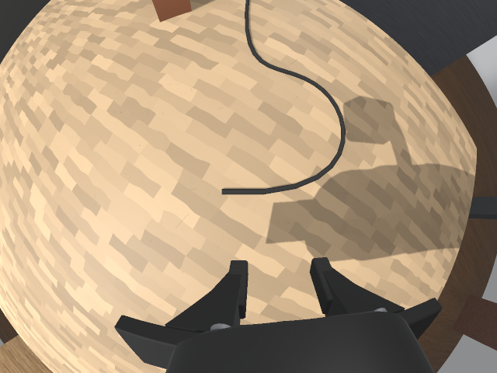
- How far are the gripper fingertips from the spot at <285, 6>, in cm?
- 23 cm
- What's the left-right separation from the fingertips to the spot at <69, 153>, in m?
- left 0.17 m
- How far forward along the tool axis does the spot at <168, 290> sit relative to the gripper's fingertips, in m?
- 0.02 m
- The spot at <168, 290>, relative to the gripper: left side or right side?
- left
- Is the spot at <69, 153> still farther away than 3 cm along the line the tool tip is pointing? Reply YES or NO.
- YES
